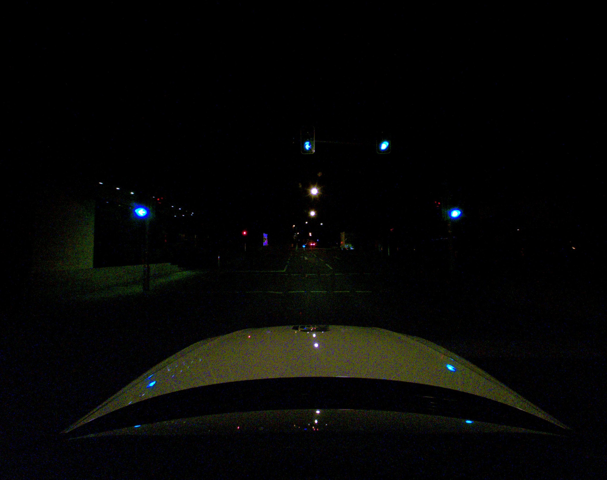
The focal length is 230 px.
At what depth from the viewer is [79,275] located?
6.63 m

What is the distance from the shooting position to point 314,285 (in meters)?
8.10

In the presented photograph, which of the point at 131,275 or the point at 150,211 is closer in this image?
the point at 150,211

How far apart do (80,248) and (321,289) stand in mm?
7316

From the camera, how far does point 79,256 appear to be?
6.65 meters

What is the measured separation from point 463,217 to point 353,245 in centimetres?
1360

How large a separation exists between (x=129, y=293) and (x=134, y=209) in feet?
9.34

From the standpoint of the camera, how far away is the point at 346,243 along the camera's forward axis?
31.3 metres

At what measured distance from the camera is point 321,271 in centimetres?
1210

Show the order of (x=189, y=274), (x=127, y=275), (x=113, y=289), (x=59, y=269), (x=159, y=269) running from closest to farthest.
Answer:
(x=59, y=269), (x=113, y=289), (x=127, y=275), (x=159, y=269), (x=189, y=274)

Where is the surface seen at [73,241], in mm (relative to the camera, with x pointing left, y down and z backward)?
(6690, 69, -6474)

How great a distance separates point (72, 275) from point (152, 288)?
1.96 meters

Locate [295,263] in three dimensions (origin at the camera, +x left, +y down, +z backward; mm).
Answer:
(868, 1802, -16520)

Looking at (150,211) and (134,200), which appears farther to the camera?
(134,200)

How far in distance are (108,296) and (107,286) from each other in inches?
57.6

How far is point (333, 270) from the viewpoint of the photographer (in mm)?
12147

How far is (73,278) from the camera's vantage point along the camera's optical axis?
21.1 feet

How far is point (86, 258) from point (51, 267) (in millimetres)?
924

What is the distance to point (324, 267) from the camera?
46.3ft

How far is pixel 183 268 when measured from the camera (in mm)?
11833

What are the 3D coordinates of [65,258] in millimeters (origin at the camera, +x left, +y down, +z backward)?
(6672, 532, -6268)

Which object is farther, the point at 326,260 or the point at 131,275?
the point at 326,260

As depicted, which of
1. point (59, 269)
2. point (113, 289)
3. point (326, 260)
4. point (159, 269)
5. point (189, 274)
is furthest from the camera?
point (326, 260)
